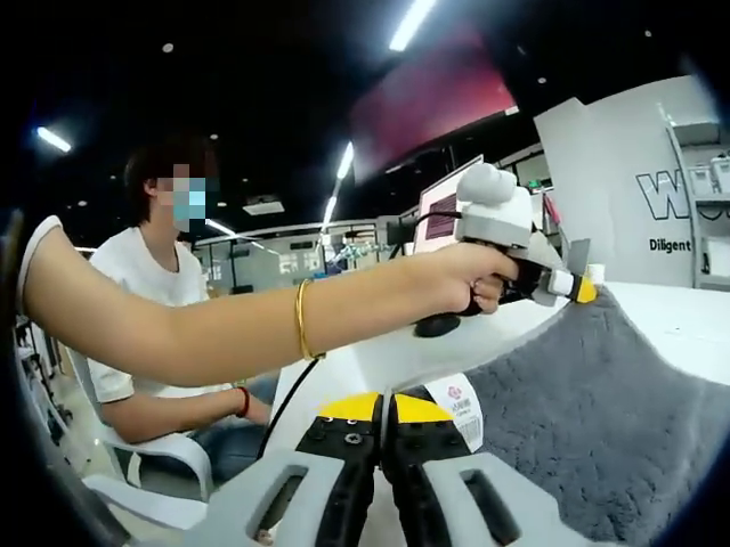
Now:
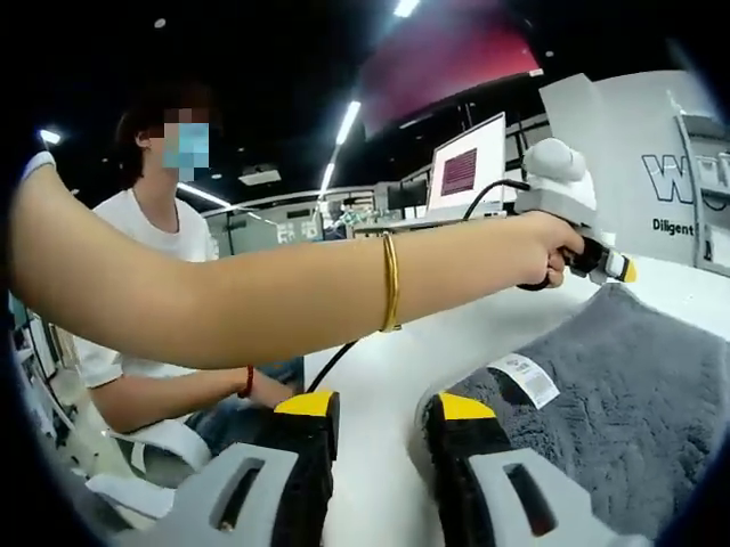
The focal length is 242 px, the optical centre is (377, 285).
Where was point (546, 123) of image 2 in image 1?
[541, 152]
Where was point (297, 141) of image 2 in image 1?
[300, 175]
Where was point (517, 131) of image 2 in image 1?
[513, 162]
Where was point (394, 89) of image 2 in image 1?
[381, 149]
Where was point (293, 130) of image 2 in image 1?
[297, 165]
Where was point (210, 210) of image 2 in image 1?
[215, 236]
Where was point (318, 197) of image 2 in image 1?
[321, 230]
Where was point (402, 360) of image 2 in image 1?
[368, 358]
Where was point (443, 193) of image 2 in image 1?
[421, 239]
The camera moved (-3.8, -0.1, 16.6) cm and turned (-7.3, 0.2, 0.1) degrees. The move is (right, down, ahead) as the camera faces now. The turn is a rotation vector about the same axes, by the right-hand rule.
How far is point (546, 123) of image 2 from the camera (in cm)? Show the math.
Match in image 1: (541, 152)
Lens distortion: too large to triangulate
Depth ≈ 223.7 cm
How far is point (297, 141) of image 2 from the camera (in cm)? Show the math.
Match in image 1: (300, 175)
Lens distortion: too large to triangulate
Depth ≈ 342.2 cm
